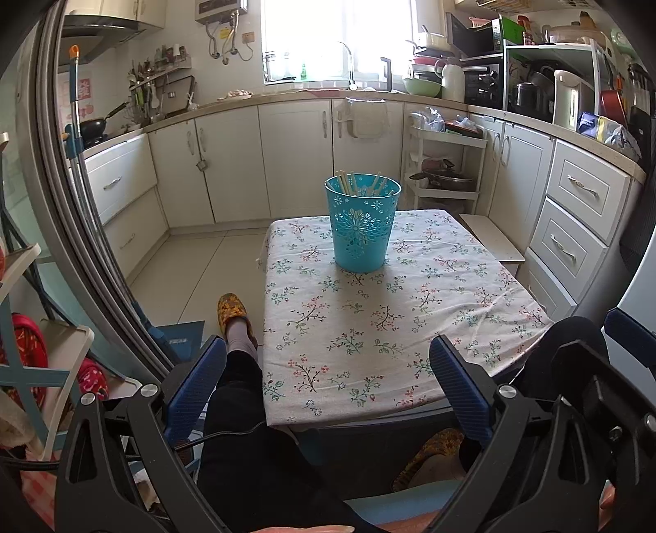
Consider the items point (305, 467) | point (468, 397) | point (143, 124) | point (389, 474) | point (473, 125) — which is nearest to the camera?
point (468, 397)

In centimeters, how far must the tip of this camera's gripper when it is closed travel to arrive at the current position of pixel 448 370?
6.6

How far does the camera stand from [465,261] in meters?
0.49

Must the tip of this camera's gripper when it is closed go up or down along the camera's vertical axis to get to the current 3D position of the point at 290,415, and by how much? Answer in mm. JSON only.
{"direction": "down", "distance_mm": 138}

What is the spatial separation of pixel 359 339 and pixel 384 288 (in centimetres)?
12.5

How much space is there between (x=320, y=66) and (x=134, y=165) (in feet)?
4.45

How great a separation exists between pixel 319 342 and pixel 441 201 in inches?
43.20

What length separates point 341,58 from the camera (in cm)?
130.9

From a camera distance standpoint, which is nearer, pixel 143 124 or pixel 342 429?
pixel 342 429

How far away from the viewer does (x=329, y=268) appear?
1.600 ft

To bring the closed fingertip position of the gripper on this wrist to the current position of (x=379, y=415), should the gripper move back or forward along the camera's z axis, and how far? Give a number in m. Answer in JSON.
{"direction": "forward", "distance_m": 0.128}

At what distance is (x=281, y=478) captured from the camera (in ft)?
0.70

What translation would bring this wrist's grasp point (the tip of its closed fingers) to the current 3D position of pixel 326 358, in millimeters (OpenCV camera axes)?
(1, 89, 192)

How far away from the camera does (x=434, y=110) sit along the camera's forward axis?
0.93 m

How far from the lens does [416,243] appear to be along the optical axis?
550mm

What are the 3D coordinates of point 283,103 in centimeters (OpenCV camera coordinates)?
(-21.4, -80.3, 105.5)

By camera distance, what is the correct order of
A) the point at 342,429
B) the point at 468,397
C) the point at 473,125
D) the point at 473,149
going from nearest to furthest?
the point at 468,397 < the point at 342,429 < the point at 473,125 < the point at 473,149

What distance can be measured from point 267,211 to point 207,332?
2.615ft

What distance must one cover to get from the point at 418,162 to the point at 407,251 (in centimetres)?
71.2

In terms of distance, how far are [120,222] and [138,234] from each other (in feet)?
0.59

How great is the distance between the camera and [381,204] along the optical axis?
382 mm

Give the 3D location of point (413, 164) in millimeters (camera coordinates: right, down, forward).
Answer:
(424, -494, 1106)

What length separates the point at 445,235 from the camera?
573 mm

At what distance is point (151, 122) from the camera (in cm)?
123.8

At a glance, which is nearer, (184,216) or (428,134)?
(428,134)

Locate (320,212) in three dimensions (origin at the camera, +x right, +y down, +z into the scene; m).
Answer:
(-0.036, -0.305, 1.429)
